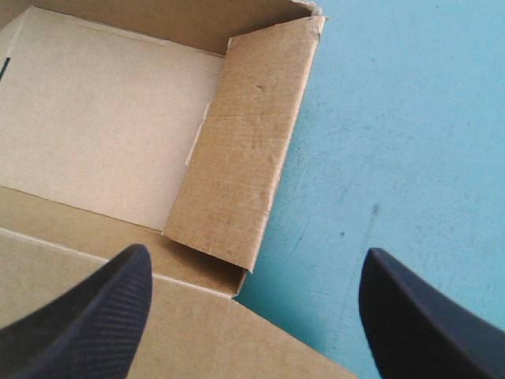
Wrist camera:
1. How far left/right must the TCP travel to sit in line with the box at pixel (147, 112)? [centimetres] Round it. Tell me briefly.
Should be 10 cm left.
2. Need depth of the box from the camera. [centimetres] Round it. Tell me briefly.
Roughly 37 cm from the viewpoint.
